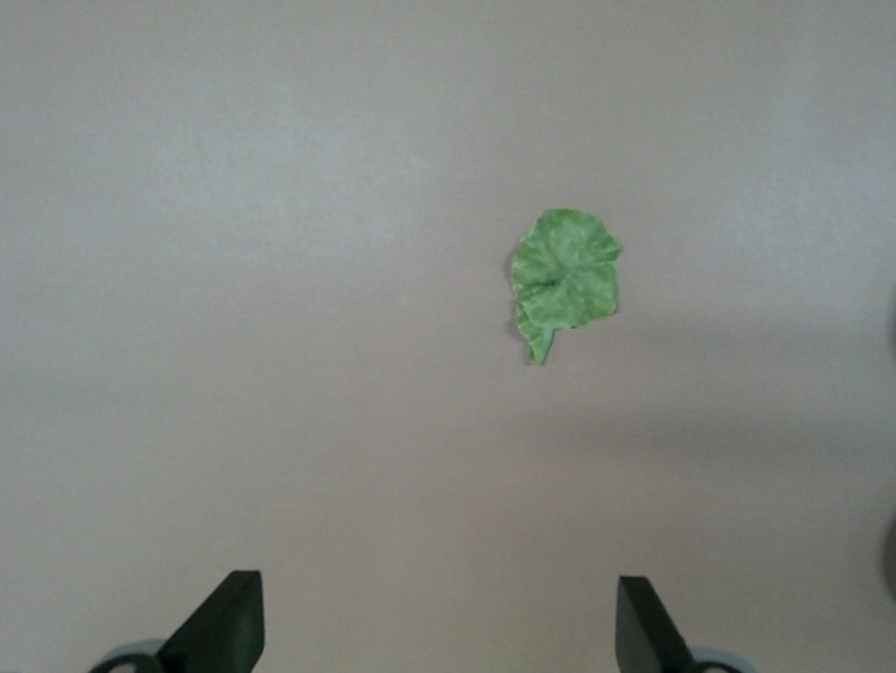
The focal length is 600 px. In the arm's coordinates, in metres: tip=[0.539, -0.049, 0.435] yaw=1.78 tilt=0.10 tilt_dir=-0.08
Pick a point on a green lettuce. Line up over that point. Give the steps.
Green lettuce: pixel (565, 286)
Where the gripper would land: (480, 362)
Gap right in the picture ~ 0.082 m
Gap up in the picture ~ 0.073 m
Picture right, in the arm's axes = (cos(yaw), sin(yaw)) = (cos(1.78), sin(1.78)) = (-0.208, 0.978)
Picture up, in the arm's axes = (-sin(yaw), cos(yaw)) = (-0.978, -0.208)
Move = gap right * picture right + gap up * picture up = 0.082 * (-0.208, 0.978) + 0.073 * (-0.978, -0.208) = (-0.088, 0.065) m
Target = tip + move = (0.539, -0.049) + (-0.088, 0.065) = (0.451, 0.016) m
Distance to move = sqrt((-0.088)**2 + 0.065**2) = 0.109 m
Lined up before moving (within 0.02 m)? 0.109 >= 0.02, so no
